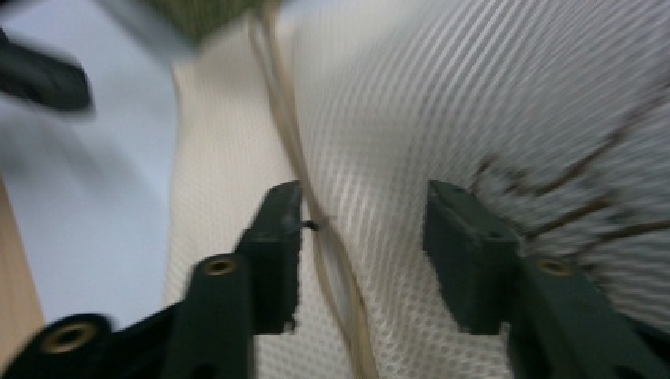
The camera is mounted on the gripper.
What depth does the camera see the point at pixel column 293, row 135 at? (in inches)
7.7
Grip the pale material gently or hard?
Gently
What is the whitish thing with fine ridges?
It looks like a sheet of ribbed, fabric-like material.
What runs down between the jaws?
It is a thin tan strand, like string or cord.
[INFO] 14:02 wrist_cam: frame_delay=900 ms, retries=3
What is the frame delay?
900 ms
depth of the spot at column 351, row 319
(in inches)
5.7
